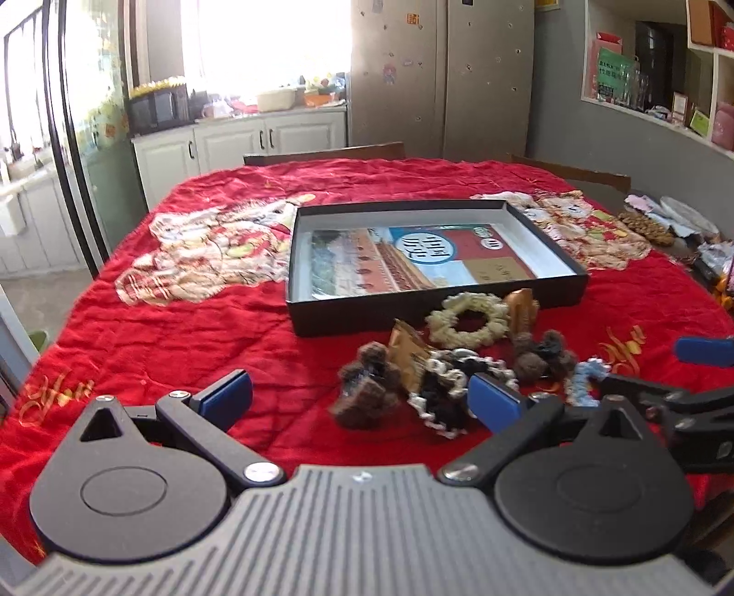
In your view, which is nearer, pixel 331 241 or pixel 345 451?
pixel 345 451

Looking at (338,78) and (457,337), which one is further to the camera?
(338,78)

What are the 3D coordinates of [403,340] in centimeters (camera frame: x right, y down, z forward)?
(2.9, 3.6, 25.0)

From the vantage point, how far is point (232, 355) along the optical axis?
0.285 m

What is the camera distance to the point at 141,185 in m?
1.889

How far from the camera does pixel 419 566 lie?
0.112 feet

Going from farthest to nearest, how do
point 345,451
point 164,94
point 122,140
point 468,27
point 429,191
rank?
point 122,140 → point 164,94 → point 468,27 → point 429,191 → point 345,451

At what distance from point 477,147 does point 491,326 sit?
1504mm

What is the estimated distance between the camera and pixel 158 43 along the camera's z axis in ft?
5.093

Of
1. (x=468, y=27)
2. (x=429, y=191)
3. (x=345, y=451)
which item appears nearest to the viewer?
(x=345, y=451)

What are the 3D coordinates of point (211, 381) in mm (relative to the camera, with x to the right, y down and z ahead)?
(-129, 76, 261)

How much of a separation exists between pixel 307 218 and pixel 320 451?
32.6 cm

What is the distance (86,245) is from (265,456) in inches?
76.36

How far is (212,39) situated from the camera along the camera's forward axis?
66.57 inches

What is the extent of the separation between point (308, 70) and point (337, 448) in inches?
88.75

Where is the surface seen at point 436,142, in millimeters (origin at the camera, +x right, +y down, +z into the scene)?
(345, -710, 1494)

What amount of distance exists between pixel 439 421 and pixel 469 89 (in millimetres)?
1603

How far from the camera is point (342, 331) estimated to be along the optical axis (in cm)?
30.5

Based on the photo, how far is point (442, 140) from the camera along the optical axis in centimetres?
148.9

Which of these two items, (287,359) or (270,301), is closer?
(287,359)

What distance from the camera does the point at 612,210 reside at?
62.1cm

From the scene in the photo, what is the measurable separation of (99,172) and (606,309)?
7.776 ft

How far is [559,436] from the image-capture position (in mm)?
78
